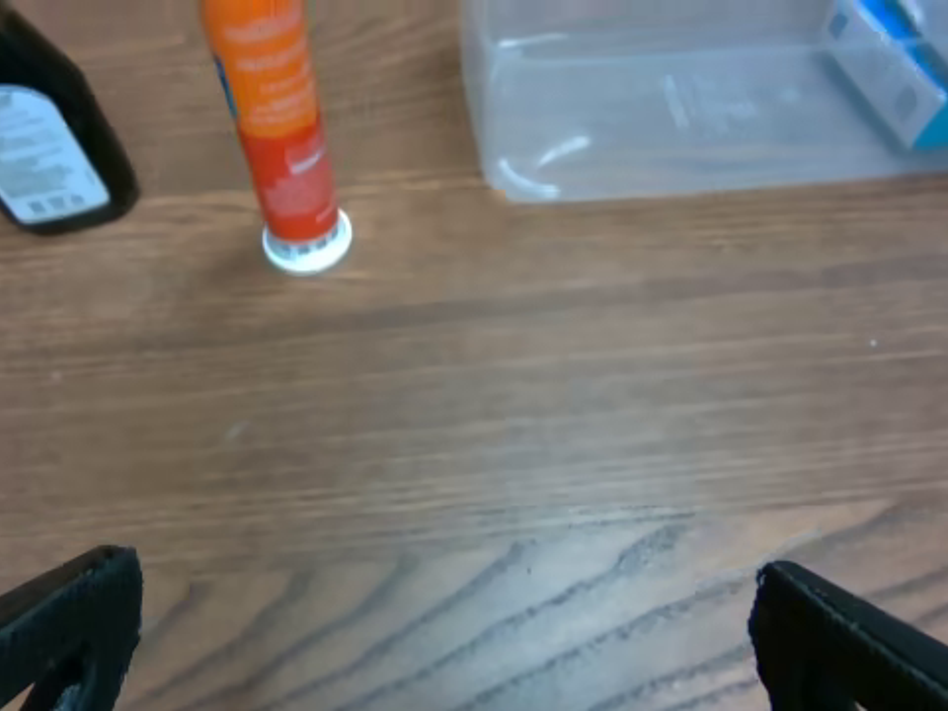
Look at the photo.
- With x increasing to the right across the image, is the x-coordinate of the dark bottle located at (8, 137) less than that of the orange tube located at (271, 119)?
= yes
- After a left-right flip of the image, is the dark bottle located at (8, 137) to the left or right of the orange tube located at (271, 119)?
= right
